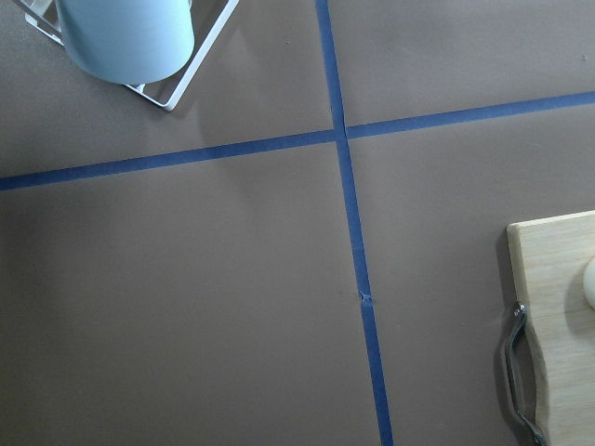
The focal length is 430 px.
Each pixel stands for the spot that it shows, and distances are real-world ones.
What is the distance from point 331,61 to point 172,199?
16.6 cm

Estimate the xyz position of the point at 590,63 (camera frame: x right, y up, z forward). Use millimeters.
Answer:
(236, 130, 346)

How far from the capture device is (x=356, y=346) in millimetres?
342

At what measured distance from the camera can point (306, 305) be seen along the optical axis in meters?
0.34

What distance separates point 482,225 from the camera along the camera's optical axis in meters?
0.34

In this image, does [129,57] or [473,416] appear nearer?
[129,57]

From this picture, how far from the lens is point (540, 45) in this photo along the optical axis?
13.59 inches

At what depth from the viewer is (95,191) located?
33.9 centimetres

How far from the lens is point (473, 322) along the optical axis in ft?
1.12

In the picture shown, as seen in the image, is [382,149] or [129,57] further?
[382,149]

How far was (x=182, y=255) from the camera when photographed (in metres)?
0.34

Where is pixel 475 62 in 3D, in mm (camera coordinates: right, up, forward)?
(141, 130, 344)

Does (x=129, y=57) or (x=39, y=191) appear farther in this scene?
(x=39, y=191)

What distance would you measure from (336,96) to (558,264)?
214 millimetres

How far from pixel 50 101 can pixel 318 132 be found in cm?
21.2

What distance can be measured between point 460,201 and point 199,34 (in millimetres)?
244

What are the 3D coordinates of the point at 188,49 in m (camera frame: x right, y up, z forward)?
(-0.066, 0.106, 0.260)

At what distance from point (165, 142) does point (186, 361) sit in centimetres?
17.3

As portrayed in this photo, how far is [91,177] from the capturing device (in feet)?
1.11

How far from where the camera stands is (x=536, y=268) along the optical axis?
1.076 ft

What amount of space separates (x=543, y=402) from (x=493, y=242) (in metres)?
0.13
